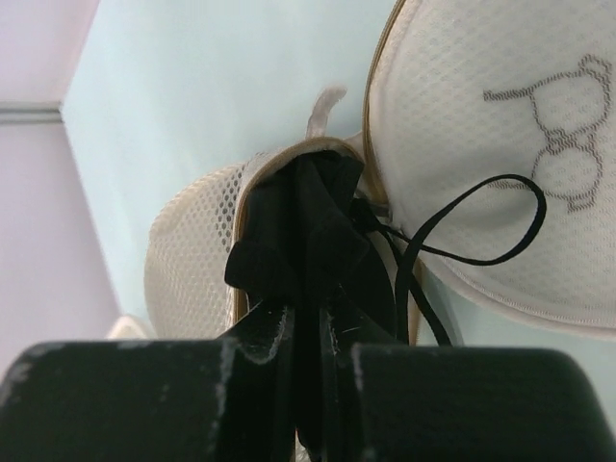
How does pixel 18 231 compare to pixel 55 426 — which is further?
pixel 18 231

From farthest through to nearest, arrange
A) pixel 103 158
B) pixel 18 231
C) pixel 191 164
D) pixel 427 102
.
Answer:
pixel 18 231, pixel 103 158, pixel 191 164, pixel 427 102

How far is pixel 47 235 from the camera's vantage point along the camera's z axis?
67.0cm

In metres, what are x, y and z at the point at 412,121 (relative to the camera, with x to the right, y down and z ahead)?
(0.050, -0.056, 0.189)

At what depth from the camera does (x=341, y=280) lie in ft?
0.353

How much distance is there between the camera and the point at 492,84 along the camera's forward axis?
0.160 m

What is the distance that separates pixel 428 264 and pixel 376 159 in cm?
6.3

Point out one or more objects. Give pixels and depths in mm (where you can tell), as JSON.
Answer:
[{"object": "dark logo", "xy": [558, 130], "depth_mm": 150}, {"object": "black bra", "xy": [313, 226], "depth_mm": 111}, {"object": "thin black strap", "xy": [481, 221], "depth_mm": 178}, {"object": "cream mesh laundry bag", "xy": [500, 164]}]

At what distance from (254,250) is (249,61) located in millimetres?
216

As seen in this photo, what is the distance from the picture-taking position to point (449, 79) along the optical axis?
17.2 cm

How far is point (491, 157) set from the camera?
6.62 inches

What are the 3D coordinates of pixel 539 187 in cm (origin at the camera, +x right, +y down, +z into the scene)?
(9.7, -2.0, 15.9)

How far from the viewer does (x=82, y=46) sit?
510 millimetres

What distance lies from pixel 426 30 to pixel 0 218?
2.436 feet

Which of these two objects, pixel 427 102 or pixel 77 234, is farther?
pixel 77 234

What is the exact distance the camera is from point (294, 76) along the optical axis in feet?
0.809

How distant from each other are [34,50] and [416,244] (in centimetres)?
59.1

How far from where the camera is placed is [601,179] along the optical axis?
0.144m
